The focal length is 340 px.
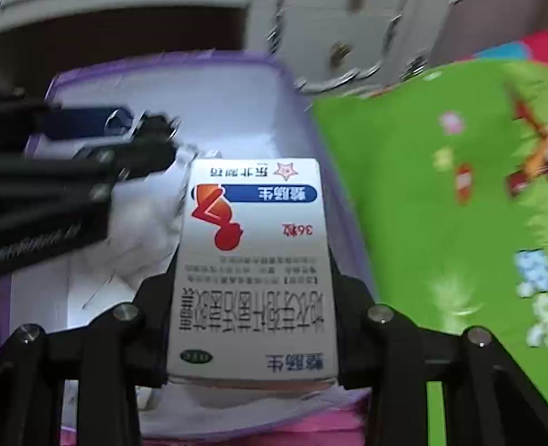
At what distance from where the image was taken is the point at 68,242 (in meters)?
0.093

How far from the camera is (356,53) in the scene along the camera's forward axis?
481mm

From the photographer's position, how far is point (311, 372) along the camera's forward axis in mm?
75

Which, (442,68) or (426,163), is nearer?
(426,163)

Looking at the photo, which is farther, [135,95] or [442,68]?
[135,95]

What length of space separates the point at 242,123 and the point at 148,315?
0.328m

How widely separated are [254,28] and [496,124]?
13.22 inches

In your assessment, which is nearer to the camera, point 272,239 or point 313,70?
point 272,239

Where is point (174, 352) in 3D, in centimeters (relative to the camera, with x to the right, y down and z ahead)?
(-2.3, 3.2, 7.5)

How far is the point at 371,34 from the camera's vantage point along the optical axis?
1.491 feet

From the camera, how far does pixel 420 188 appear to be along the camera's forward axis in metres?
0.228

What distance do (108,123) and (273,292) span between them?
14.5 cm

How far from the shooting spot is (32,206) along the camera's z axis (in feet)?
0.276

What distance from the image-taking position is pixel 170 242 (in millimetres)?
317

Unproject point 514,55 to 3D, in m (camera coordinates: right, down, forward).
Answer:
(0.247, -0.151, 0.249)

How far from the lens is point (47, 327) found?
0.752ft

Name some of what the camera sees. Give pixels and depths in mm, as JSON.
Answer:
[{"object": "white medicine box", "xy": [253, 263], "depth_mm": 88}]

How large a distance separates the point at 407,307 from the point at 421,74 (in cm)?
20.2
